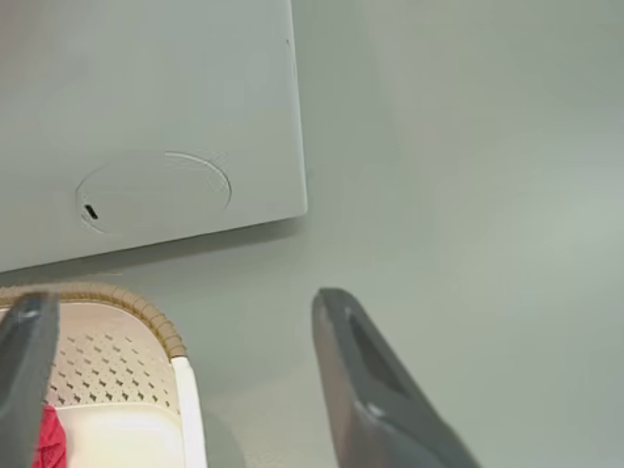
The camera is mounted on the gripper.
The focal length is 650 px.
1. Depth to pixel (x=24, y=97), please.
35 cm
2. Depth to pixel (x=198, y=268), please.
51 cm
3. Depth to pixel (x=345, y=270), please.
49 cm
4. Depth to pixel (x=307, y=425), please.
43 cm
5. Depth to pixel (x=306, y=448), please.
42 cm
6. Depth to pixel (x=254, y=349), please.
47 cm
